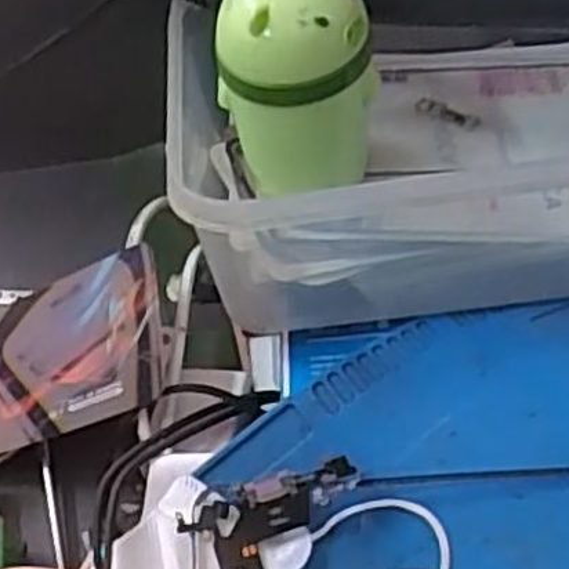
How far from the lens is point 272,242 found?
38.7 centimetres

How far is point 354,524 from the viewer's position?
1.161 ft

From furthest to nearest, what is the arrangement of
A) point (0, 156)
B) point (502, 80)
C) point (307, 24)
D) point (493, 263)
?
point (0, 156), point (502, 80), point (493, 263), point (307, 24)

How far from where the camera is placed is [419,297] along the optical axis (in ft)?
1.253

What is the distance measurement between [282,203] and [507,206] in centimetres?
11.1

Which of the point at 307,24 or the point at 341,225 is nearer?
the point at 307,24

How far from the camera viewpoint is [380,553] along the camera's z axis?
349 millimetres

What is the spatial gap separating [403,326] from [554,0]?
0.134 meters

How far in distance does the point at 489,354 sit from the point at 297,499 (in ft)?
0.305

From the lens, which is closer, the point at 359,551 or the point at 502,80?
the point at 359,551

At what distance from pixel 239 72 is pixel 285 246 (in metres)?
0.074

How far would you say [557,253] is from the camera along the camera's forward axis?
37.8 centimetres

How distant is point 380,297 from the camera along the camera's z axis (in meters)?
0.382

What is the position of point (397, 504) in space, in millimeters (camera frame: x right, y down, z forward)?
(41, 81, 352)

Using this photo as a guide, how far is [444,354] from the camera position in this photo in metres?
0.381

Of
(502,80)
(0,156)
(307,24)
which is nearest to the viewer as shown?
(307,24)

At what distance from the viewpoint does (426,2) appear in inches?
15.37

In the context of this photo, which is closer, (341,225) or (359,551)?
(359,551)

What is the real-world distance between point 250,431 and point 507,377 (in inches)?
3.93

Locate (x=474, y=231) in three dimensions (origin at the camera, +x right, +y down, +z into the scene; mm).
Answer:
(75, -20, 389)

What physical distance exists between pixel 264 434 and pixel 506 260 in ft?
0.375

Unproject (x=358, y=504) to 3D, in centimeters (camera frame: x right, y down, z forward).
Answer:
(2.7, 8.2, 35.5)

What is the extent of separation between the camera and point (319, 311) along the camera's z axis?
386mm
